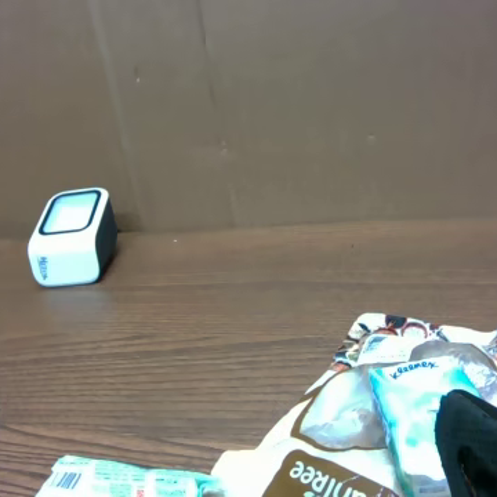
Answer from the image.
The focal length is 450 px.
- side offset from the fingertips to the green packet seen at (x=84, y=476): 8.6 centimetres to the left
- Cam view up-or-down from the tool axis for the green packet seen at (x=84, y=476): Down
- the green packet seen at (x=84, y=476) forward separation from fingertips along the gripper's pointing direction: 11.8 centimetres
